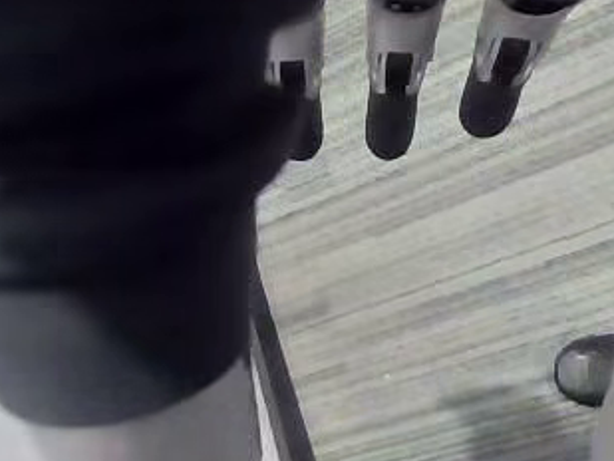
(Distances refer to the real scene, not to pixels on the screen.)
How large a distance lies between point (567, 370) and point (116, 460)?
1.974ft

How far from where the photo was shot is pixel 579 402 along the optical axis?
0.574m

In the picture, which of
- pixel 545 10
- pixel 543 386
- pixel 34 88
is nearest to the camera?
pixel 34 88

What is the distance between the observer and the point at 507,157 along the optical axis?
2.190 ft

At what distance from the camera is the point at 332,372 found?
2.246ft

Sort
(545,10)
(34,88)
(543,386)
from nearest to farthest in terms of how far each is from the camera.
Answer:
(34,88), (545,10), (543,386)

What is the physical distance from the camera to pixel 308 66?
0.154m

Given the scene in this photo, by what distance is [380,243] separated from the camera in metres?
0.701

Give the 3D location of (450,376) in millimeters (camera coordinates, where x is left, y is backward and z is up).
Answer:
(-153, -632, -157)

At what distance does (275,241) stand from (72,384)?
2.312 feet

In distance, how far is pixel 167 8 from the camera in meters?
0.046

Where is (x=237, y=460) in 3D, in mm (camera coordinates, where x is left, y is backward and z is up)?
(8, -69, -27)

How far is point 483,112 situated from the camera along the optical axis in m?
0.180

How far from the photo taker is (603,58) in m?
0.655

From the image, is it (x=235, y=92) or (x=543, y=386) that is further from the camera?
(x=543, y=386)

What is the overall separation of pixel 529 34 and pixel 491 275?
525 millimetres

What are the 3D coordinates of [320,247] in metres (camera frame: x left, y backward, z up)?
(-0.016, -0.732, -0.022)

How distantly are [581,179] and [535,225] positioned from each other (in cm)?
6.3

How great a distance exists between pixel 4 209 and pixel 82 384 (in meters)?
0.019

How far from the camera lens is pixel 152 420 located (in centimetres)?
5.9

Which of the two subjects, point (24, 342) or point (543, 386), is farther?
point (543, 386)

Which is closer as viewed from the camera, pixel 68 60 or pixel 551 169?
pixel 68 60

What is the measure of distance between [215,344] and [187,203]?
0.017 metres
